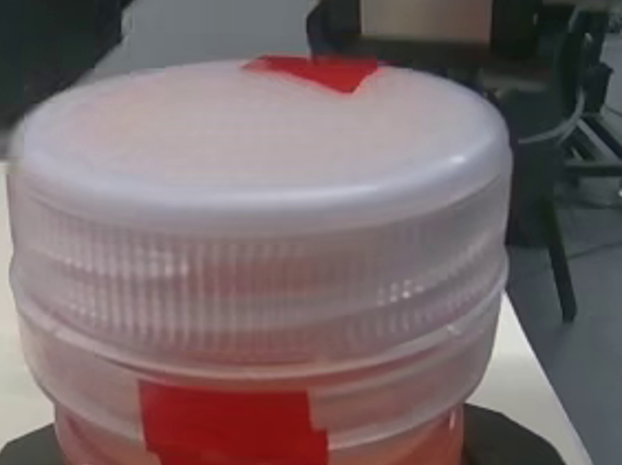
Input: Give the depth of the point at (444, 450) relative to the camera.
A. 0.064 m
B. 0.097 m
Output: A. 0.064 m
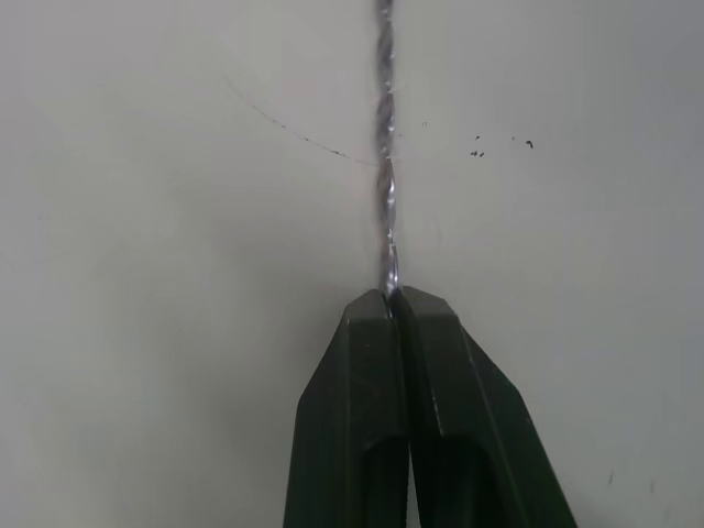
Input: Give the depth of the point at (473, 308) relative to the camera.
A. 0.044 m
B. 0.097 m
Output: B. 0.097 m
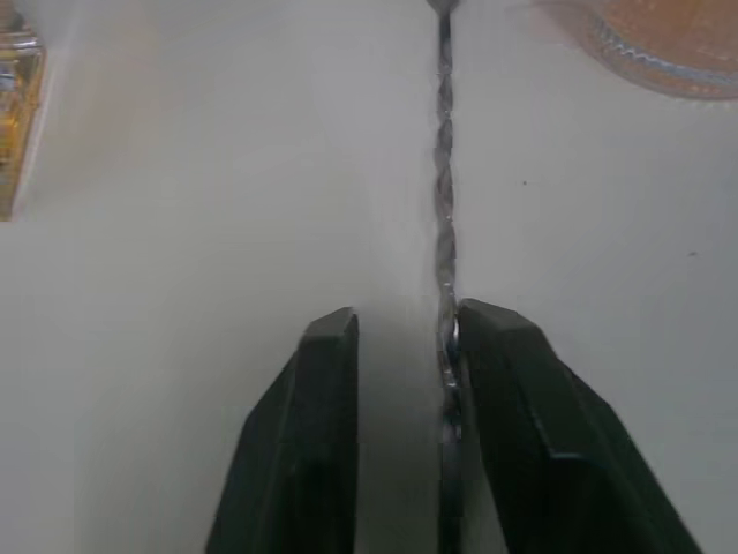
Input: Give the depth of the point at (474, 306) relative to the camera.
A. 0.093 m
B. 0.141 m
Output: A. 0.093 m
